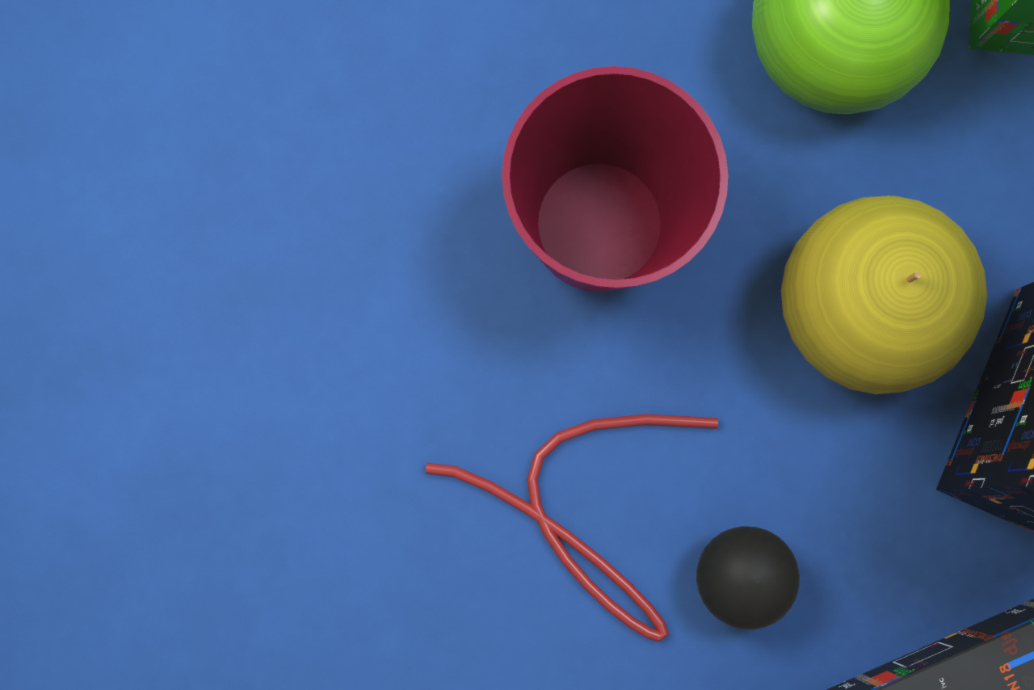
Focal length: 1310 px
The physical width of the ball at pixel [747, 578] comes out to 4.2 cm.
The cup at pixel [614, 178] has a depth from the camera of 58.7 cm.
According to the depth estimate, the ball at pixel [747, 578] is 52.8 cm from the camera.
